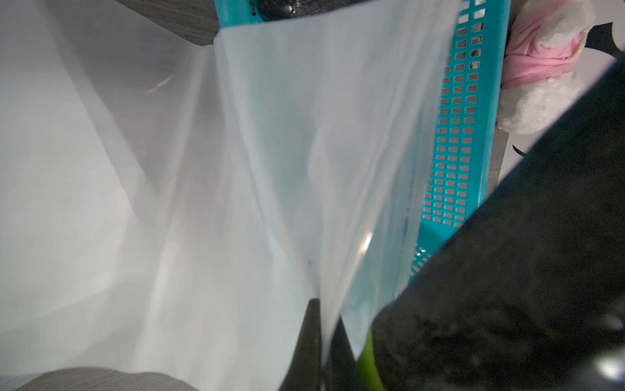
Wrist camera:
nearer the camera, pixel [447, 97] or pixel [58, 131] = Pixel [58, 131].
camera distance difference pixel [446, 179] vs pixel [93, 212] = 133 mm.
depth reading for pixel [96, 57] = 142 mm.
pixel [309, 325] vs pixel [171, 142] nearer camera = Pixel [309, 325].
